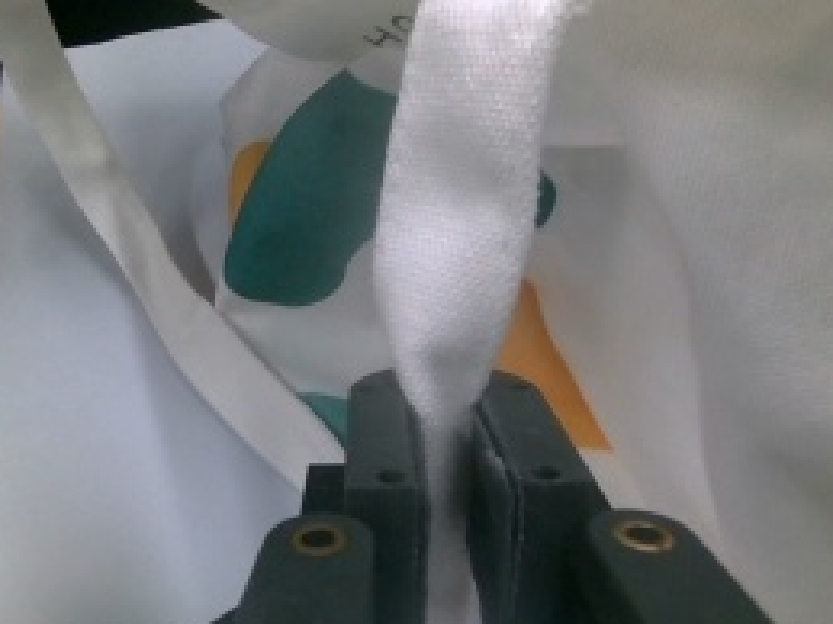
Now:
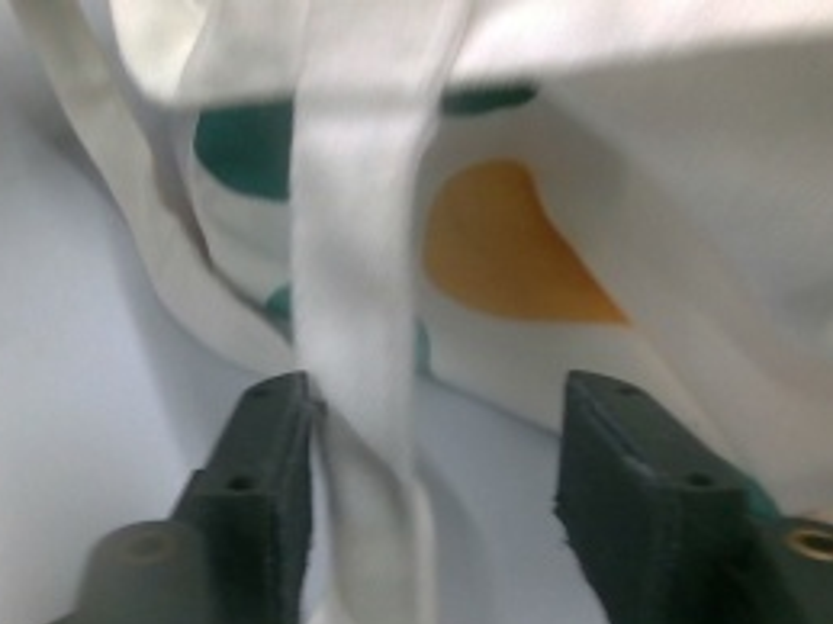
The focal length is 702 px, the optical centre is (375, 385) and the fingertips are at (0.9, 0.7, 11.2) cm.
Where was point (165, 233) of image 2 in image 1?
[187, 303]
